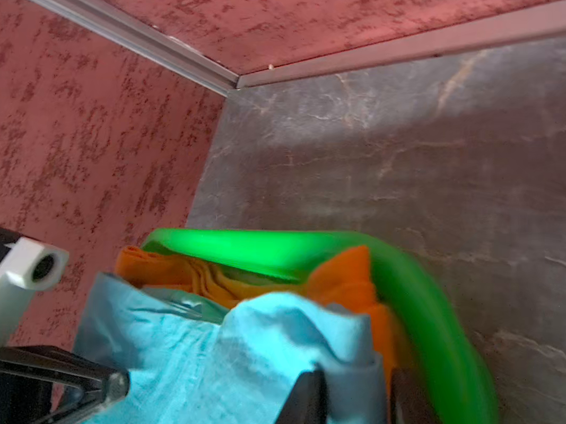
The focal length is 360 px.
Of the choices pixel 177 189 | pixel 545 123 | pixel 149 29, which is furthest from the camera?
pixel 177 189

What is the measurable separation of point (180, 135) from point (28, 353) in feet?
1.363

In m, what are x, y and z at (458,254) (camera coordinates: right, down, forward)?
(0.109, 0.025, 0.206)

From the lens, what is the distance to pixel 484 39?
0.233 meters

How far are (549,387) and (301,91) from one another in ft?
1.185

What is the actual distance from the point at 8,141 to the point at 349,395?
605 millimetres

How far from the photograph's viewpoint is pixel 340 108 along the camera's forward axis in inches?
13.80

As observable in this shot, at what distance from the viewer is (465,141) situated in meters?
0.220

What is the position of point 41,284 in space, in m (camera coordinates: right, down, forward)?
(-0.191, 0.054, 0.340)

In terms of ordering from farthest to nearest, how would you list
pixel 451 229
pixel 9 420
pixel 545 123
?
pixel 9 420 → pixel 451 229 → pixel 545 123

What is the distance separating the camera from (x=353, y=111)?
0.333m

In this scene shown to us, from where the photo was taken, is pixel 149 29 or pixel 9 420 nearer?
pixel 9 420

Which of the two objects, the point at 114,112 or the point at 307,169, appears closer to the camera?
the point at 307,169

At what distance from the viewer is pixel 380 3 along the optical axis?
27.0cm

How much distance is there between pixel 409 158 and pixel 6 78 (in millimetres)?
540

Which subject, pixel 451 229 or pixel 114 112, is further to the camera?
pixel 114 112

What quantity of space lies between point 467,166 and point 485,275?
2.66 inches

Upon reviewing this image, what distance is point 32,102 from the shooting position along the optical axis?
21.71 inches

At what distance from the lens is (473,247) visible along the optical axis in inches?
7.84

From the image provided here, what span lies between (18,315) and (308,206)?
0.800ft

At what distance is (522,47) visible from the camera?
0.200 metres

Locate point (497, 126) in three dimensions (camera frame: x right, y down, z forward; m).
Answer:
(0.137, -0.050, 0.203)

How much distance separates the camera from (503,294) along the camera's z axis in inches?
7.03
